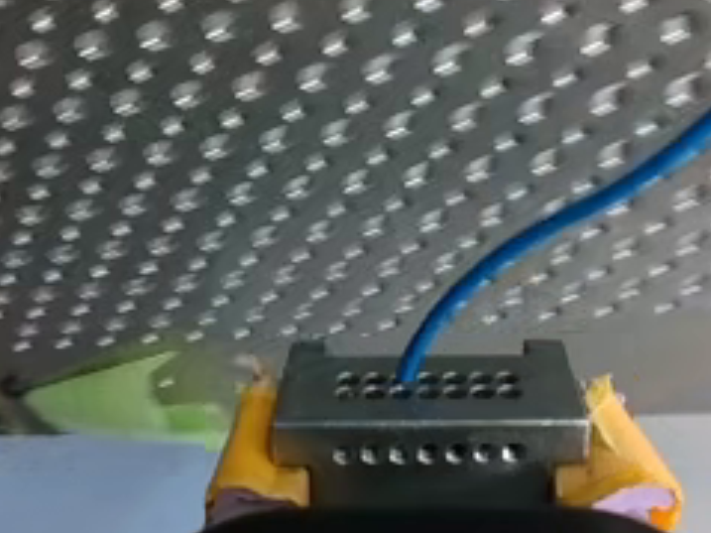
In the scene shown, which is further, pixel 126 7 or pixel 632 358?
pixel 632 358

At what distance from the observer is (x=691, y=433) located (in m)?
0.37

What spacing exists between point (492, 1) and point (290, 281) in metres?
0.14

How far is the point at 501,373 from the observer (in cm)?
12.1

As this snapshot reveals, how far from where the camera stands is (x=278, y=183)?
11.48 inches

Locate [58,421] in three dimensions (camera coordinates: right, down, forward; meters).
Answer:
(-0.137, 0.072, 0.424)

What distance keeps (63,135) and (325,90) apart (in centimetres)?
9.1

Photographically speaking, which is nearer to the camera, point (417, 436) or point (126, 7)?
point (417, 436)

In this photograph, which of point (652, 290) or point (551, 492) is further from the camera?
point (652, 290)

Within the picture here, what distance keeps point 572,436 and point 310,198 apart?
19.2cm

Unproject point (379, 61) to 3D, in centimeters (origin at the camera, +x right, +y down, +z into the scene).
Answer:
(0.7, -5.7, 25.2)

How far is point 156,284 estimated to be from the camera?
0.34 m

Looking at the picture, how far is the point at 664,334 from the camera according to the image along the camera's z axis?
12.48 inches

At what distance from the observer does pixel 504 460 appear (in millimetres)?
115

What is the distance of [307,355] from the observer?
0.13 meters

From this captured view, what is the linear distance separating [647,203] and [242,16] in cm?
13.2

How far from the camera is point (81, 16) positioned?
0.843ft
